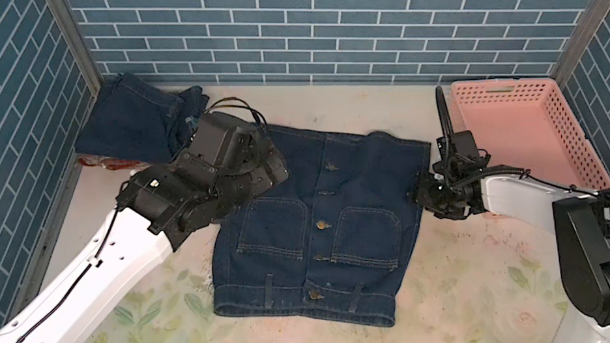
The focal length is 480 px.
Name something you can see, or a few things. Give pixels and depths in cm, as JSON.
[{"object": "blue denim skirt", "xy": [131, 119], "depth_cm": 106.0}]
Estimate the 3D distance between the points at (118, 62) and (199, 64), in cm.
20.3
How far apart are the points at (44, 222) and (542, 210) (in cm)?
97.0
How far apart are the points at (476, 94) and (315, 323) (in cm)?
66.2
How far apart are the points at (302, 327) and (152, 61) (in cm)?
75.2
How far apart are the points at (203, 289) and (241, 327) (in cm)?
10.2
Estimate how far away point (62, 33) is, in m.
1.114
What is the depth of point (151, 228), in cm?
47.7
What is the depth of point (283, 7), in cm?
110.3
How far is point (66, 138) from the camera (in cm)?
113.0
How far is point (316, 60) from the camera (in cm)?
123.0
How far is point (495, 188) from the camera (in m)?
0.698
